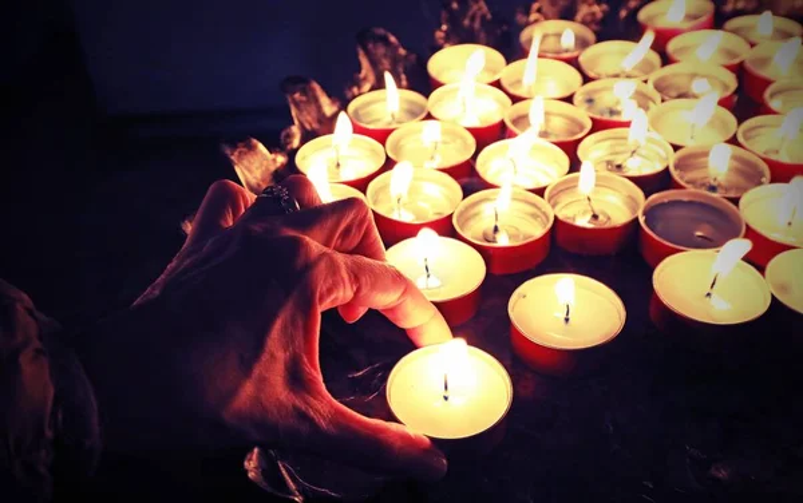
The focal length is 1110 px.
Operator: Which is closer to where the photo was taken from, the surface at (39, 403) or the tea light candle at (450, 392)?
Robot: the surface at (39, 403)
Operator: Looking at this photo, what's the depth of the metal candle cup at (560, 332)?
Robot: 48.4 cm
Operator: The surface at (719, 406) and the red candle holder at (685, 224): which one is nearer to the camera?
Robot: the surface at (719, 406)
